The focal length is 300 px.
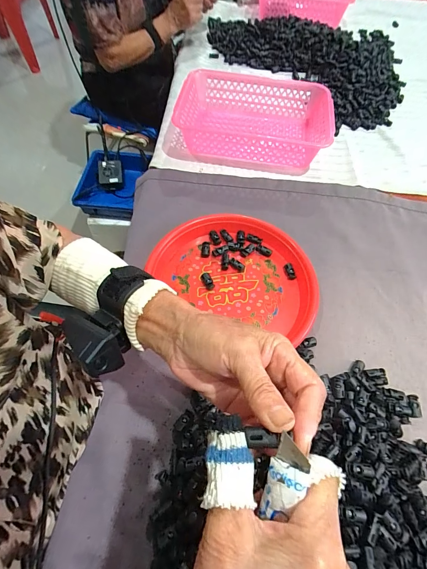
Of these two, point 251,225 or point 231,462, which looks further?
point 251,225

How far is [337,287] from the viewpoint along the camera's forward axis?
49.0 cm

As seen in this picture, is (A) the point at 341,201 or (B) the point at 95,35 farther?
(B) the point at 95,35

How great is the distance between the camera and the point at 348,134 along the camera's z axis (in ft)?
2.251

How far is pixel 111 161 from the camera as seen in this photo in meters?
0.956

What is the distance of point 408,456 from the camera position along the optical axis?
0.349m

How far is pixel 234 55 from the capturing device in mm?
858

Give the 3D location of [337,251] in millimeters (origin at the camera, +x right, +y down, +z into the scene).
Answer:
(216, -59, 525)

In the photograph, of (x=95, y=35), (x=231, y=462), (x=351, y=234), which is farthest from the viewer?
(x=95, y=35)

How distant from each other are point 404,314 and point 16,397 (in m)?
0.523

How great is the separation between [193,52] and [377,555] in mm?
1110

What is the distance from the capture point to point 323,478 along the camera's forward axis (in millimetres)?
164

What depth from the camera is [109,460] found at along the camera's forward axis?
358 mm

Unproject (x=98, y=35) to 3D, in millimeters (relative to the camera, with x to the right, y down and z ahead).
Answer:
(-298, -645, 761)

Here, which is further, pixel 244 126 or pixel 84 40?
pixel 84 40

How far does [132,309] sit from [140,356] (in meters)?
0.193

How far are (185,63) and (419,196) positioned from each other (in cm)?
66.9

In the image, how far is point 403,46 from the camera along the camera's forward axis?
90.1 centimetres

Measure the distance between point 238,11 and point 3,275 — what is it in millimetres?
1281

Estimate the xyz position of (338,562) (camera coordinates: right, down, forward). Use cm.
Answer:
(5.6, 12.4, 13.8)

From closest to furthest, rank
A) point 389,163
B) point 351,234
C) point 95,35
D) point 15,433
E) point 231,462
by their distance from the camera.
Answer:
1. point 231,462
2. point 15,433
3. point 351,234
4. point 389,163
5. point 95,35

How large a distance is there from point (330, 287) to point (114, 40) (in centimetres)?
85.3

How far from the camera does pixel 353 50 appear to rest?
31.17 inches
